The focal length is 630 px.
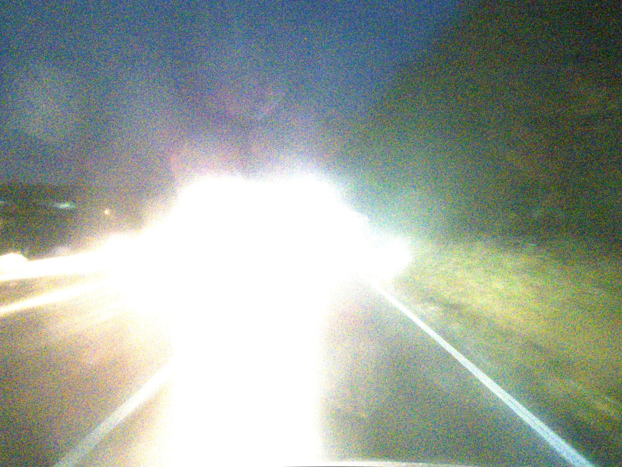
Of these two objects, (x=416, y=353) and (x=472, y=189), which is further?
(x=472, y=189)

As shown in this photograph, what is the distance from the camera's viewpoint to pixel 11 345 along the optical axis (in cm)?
854

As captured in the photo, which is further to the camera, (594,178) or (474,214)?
(474,214)

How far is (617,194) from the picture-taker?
1472 centimetres

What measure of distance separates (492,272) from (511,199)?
8123mm

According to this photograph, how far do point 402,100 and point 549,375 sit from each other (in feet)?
105

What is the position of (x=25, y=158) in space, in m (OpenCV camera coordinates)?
(-14.56, -3.65, 32.53)

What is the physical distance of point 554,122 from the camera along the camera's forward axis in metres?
18.1

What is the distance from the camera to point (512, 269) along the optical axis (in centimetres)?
1513

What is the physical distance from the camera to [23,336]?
30.8 feet

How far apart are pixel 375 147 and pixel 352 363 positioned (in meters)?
40.8

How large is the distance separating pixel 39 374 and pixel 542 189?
47.8ft

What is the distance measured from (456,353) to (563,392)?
6.05 ft

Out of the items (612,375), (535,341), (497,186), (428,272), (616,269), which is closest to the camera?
(612,375)

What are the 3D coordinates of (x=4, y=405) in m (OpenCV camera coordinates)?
(-2.73, 1.46, 5.70)

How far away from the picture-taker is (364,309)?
12364 millimetres

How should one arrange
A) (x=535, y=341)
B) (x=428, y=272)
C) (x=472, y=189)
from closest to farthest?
(x=535, y=341), (x=428, y=272), (x=472, y=189)

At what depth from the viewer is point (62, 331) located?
9538 mm

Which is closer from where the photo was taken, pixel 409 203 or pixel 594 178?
pixel 594 178

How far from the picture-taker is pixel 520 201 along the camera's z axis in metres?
22.1

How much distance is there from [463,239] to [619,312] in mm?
12555

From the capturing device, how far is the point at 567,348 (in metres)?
8.46

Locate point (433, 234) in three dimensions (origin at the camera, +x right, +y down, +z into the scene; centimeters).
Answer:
(533, 2, 2717)
